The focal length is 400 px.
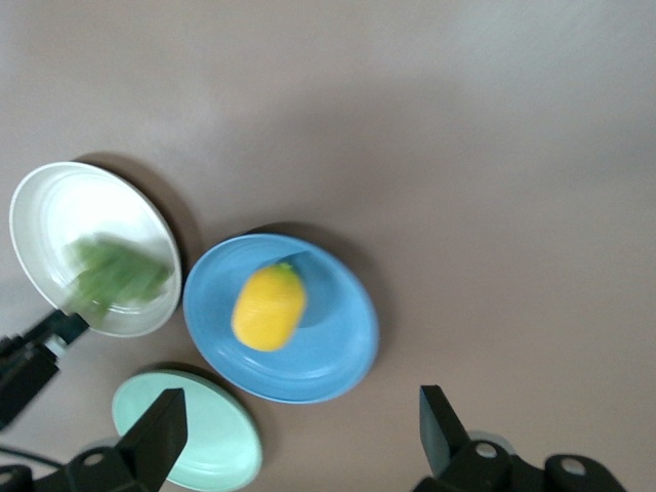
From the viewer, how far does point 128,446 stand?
4.43 inches

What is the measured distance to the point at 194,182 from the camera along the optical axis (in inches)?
15.33

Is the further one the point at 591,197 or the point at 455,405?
the point at 455,405

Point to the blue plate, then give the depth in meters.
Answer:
(328,339), 0.411 meters

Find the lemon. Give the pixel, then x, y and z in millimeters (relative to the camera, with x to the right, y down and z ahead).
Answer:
(269, 309), at (-52, 52, 335)

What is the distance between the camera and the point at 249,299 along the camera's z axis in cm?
33.9

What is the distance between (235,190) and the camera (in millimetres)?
383

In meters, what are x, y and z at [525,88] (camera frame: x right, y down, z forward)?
(0.146, -0.119, 0.296)

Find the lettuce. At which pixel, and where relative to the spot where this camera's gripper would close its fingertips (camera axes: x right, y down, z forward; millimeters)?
(118, 275), offset (-219, -30, 264)

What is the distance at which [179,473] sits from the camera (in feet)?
1.768

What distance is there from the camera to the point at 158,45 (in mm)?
345

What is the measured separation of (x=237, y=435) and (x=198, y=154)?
1.131 feet

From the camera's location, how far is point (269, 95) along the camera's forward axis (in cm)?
34.1

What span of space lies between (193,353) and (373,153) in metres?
0.318

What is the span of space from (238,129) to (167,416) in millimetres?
281

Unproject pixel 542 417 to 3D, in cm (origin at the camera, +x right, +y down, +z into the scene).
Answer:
(21.8, 17.5, 40.4)

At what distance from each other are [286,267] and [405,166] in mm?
139

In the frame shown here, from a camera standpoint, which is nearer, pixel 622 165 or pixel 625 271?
pixel 622 165

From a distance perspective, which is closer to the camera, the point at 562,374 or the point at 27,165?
the point at 562,374

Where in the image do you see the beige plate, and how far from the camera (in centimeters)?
(62, 205), 42.2 centimeters

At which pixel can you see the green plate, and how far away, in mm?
(206, 442), 514 mm

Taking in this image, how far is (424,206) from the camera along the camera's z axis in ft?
1.140
